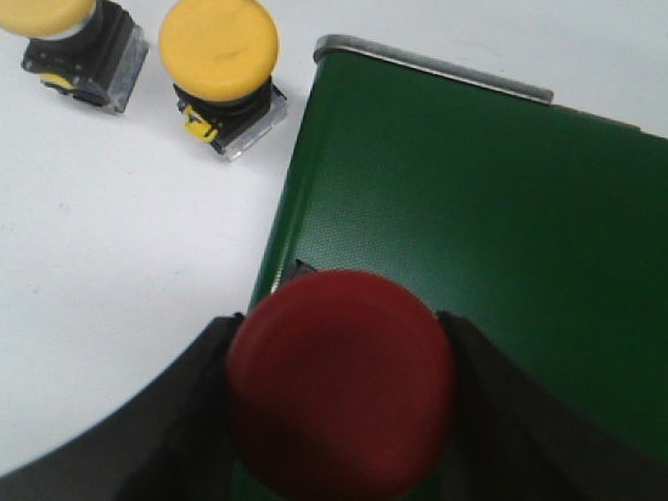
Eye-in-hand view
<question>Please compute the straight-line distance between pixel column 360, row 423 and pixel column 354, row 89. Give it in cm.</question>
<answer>12.5 centimeters</answer>
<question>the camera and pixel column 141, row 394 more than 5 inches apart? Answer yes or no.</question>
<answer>No</answer>
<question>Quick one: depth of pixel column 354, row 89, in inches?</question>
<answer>7.7 inches</answer>
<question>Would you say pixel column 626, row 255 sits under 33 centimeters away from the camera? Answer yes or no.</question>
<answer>Yes</answer>
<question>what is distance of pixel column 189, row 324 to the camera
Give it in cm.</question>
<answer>25.1 centimeters</answer>
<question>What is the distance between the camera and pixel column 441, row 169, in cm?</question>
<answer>19.4 centimeters</answer>
